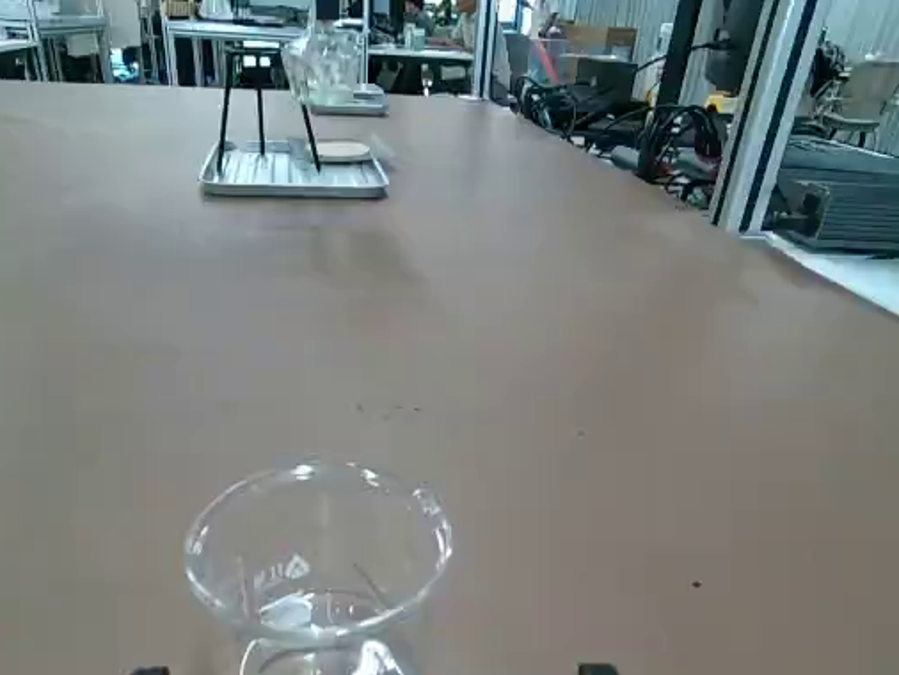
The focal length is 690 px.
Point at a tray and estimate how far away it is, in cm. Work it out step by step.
Location: (333, 180)
Edge pixels: (203, 167), (383, 171)
Apparent size = sqrt((383 - 203)**2 + (171 - 167)**2) = 180 px
Real size ~ 20.1 cm
Distance = focal length * real size / apparent size = 690 * 20.1 / 180 = 77.1 cm
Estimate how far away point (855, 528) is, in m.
0.286
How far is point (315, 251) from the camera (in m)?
0.564
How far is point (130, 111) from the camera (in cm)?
117.9
